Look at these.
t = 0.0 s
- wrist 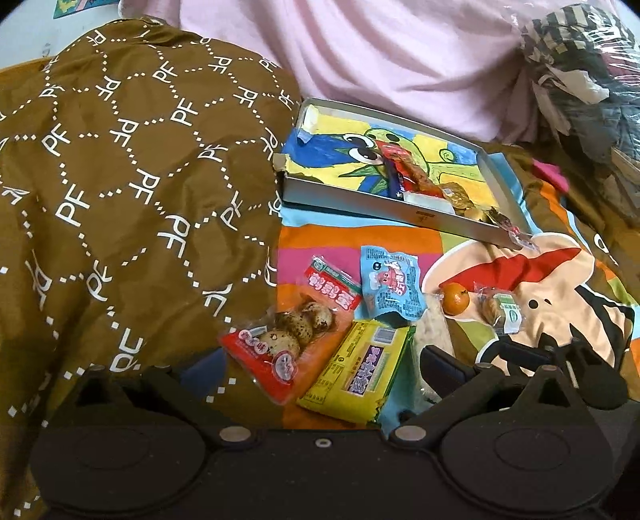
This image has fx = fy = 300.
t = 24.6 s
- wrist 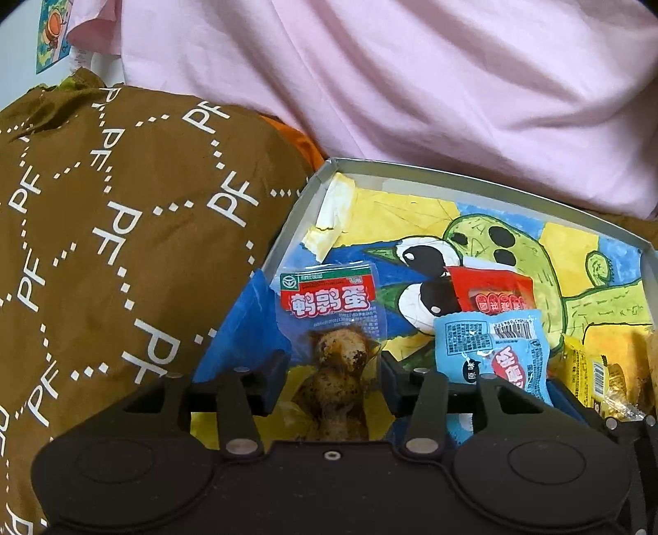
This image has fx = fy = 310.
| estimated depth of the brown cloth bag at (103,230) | 13.1 centimeters |
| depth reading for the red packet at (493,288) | 18.1 centimeters |
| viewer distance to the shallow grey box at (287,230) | 20.9 centimeters |
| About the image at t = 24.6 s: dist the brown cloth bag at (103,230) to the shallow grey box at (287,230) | 12.2 centimeters |
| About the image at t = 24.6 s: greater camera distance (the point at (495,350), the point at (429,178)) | the point at (429,178) |
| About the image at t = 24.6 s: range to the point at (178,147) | 15.9 centimeters |
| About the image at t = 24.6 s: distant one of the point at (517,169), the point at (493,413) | the point at (517,169) |
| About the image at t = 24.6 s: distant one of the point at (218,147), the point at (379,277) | the point at (379,277) |
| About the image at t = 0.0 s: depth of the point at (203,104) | 27.5 centimeters |
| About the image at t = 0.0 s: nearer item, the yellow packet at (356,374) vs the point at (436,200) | the yellow packet at (356,374) |
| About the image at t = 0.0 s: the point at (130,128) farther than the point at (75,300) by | 8.5 centimeters |
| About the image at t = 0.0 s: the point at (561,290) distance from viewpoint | 32.3 centimeters |
